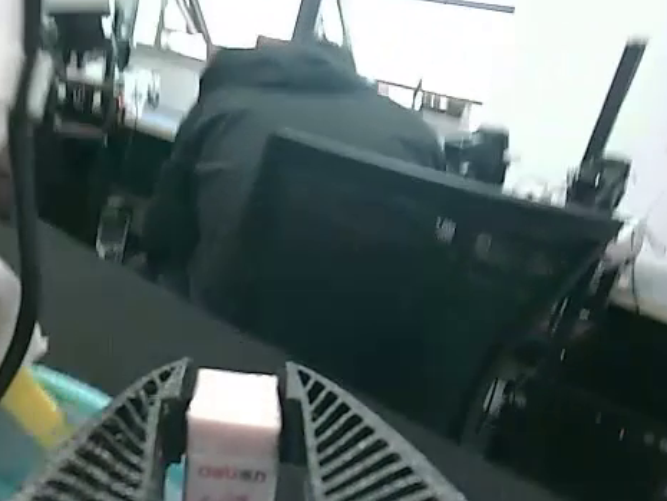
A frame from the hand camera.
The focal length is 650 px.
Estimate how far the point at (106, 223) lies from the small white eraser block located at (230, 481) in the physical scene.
The distance is about 248 cm.
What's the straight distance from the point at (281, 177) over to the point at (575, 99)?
Roughly 172 cm in a straight line.
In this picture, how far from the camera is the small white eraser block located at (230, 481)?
Estimated at 12 cm.
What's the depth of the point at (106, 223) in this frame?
245 cm or so.
